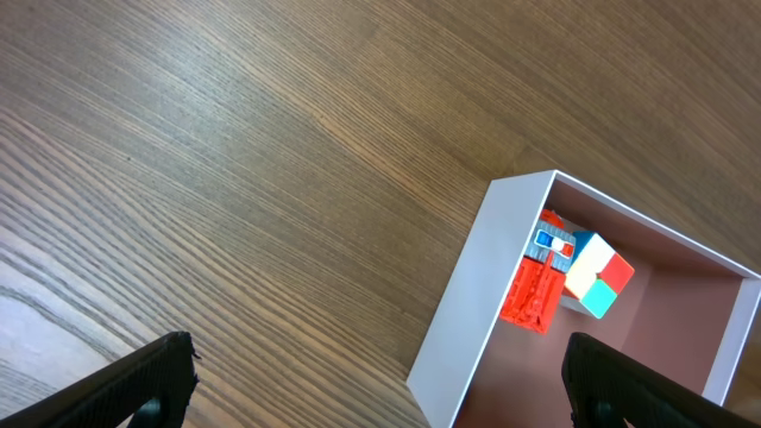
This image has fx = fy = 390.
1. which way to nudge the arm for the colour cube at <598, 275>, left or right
right
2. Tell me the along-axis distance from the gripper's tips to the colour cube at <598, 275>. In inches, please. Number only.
7.1
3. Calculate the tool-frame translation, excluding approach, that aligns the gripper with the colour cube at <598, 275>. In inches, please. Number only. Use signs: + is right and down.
(6.8, 4.1)
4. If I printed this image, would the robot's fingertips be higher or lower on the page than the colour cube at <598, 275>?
lower
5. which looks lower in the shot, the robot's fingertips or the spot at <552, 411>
the spot at <552, 411>
